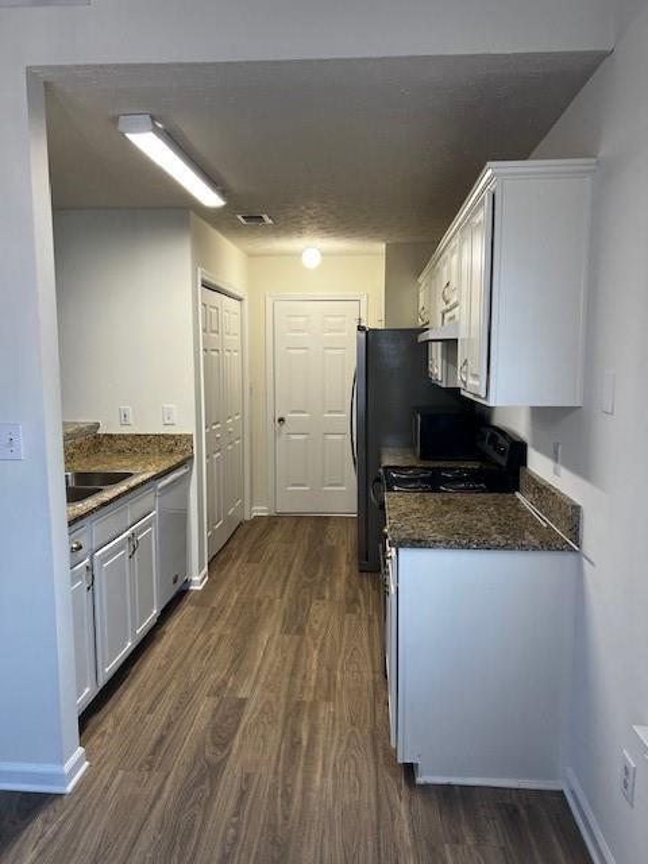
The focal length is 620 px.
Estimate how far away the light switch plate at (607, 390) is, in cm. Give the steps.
Edge pixels: (609, 370), (607, 414)
True size ~ 12.5 cm
Apparent size = sqrt((609 - 607)**2 + (414 - 370)**2) = 44 px
Distance = focal length * true size / apparent size = 620 * 12.5 / 44 = 176.1 cm
